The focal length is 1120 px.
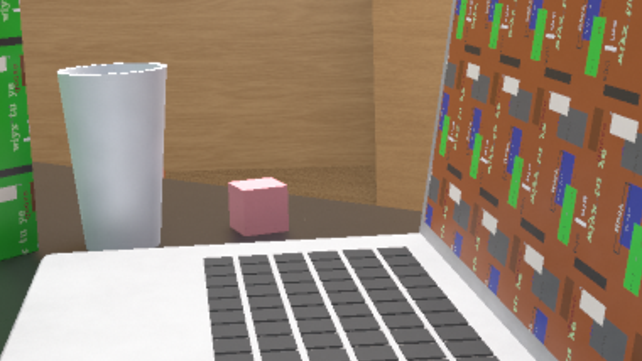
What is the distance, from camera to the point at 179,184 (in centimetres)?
86.6

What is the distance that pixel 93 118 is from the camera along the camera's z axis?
64.3 centimetres

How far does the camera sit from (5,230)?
0.66m

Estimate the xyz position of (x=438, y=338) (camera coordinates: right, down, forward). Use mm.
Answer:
(49, 66, 477)

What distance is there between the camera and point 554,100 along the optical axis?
0.46 metres

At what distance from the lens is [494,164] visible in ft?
1.72

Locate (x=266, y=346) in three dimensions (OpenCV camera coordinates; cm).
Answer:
(-2.3, 6.9, 46.7)

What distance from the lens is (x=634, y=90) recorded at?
38.4cm

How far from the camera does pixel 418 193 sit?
273.6cm

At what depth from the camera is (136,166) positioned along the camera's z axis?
2.149ft

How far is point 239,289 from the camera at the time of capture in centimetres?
54.7

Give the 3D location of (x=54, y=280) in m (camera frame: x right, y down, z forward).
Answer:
(-0.138, 0.052, 0.571)
